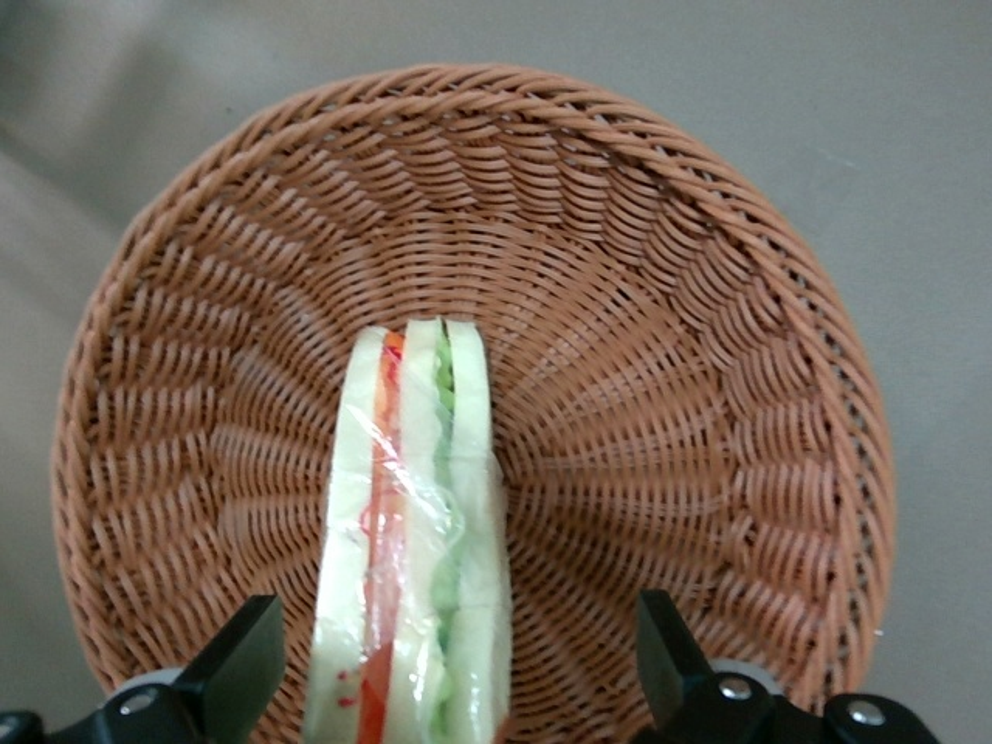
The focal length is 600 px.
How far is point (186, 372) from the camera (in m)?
0.25
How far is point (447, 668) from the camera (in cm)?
15.0
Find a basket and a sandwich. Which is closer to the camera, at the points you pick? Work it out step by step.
Basket: at (693, 440), depth ~ 23.3 cm
Sandwich: at (411, 631), depth ~ 15.2 cm
Depths: 15.2 < 23.3
Answer: sandwich
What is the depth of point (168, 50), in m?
0.28
